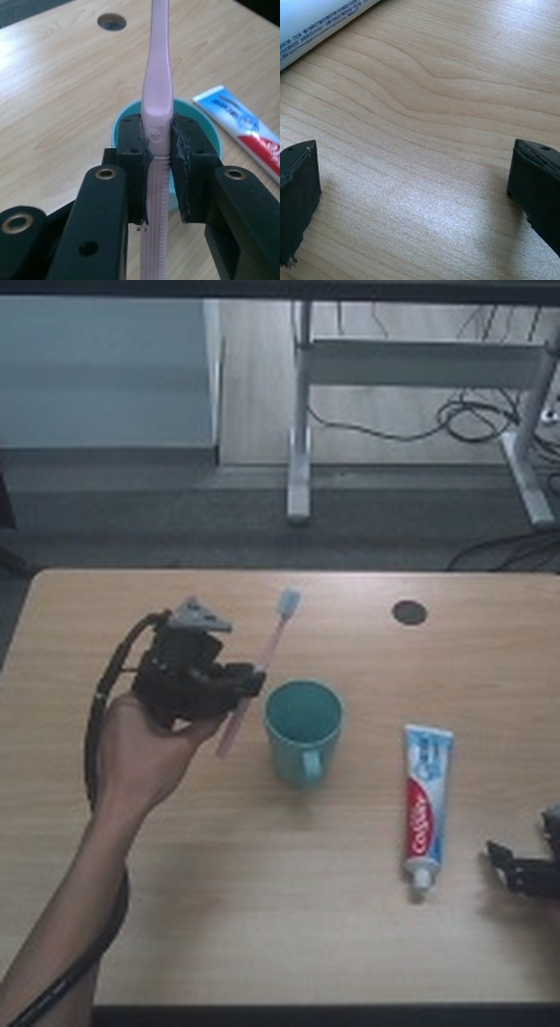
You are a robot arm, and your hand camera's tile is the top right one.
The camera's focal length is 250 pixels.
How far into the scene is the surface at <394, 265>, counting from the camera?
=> Estimated at 92 millimetres.
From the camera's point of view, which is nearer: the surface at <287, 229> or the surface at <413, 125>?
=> The surface at <287, 229> sits closer.
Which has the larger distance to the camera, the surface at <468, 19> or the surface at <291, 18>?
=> I'd go with the surface at <468, 19>.
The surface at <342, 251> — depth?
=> About 93 millimetres.
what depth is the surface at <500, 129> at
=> Looks like 125 millimetres.
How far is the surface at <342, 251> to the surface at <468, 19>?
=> Best guess: 148 millimetres.
